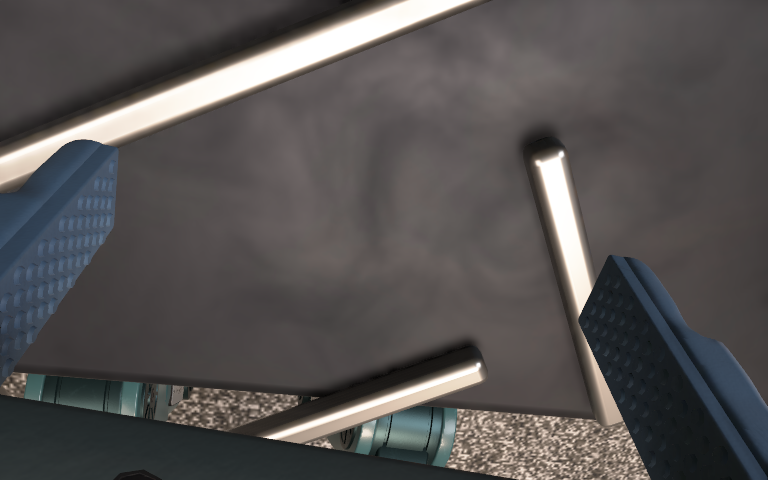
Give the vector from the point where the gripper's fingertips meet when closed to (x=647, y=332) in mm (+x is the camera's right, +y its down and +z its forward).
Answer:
(56, 18, -20)

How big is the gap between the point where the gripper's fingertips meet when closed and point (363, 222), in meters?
0.123

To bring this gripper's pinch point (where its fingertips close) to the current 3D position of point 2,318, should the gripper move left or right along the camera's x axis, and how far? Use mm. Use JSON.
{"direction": "left", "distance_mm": 52}

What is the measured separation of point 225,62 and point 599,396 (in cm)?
22.7

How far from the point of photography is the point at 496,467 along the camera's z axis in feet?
4.413

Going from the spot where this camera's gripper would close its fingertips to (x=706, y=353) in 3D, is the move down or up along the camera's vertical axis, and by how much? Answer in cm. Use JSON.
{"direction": "down", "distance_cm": 2.1}

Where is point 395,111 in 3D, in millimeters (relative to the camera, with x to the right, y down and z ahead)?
(4, -49, 253)

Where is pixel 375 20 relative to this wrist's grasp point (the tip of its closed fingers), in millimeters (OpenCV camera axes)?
(1, -72, 67)

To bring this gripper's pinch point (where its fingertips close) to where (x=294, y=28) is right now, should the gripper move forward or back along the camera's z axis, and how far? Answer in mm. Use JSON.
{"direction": "forward", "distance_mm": 69}

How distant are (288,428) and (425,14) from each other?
0.635 ft

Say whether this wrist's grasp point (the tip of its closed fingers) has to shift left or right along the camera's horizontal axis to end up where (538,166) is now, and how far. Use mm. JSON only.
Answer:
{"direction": "right", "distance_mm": 63}

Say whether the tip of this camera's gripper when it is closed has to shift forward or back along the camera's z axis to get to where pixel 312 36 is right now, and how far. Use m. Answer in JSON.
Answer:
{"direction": "forward", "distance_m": 0.068}

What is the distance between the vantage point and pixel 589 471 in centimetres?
138.1

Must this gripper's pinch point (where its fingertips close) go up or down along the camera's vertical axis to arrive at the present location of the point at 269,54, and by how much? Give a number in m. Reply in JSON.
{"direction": "up", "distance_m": 0.062}

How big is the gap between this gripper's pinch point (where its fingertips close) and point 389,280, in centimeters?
14.0

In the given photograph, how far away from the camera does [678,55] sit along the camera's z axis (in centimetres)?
25.3

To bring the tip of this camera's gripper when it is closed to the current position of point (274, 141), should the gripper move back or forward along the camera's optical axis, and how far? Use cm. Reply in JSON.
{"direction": "forward", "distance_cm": 10.1}

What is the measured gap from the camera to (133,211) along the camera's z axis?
262mm

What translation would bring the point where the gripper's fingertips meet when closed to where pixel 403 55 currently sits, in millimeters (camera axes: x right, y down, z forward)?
(11, -67, 89)
